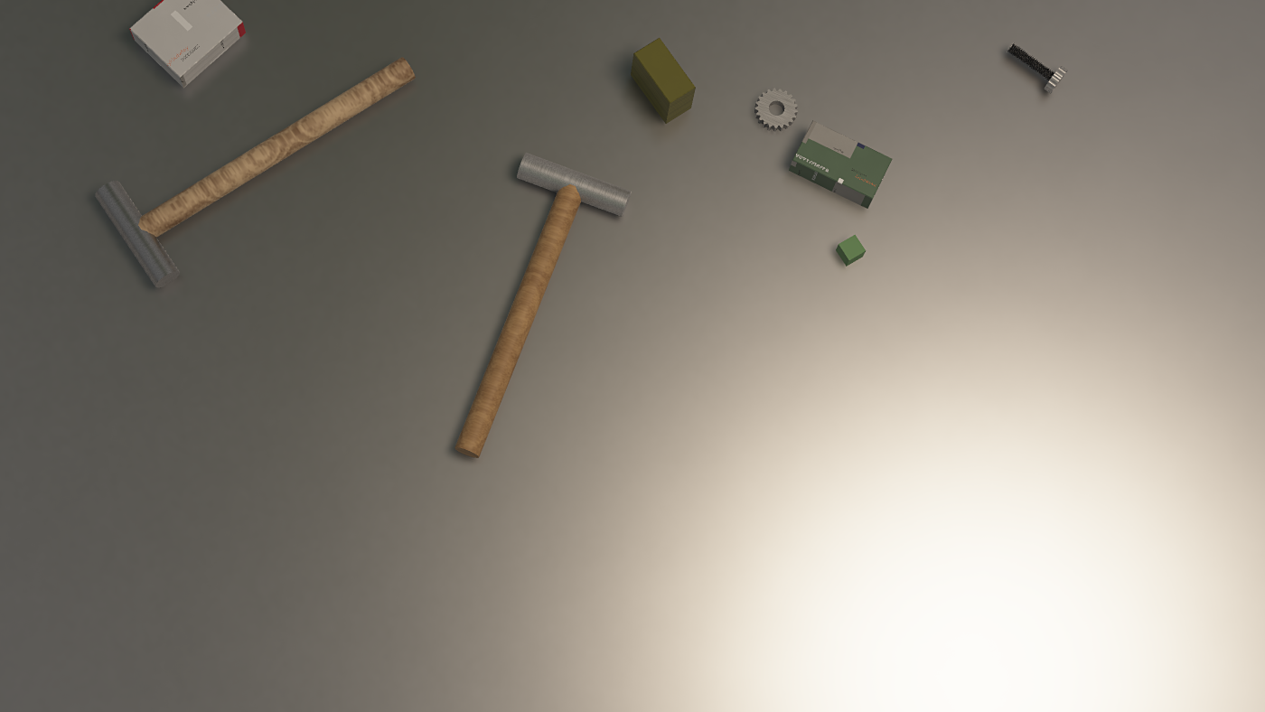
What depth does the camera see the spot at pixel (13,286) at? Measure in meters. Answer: ~2.16 m
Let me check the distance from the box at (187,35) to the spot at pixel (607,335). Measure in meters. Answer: ~0.51 m
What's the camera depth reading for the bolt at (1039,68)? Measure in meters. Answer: ~2.25 m
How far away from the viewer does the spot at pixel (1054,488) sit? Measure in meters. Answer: ~2.16 m
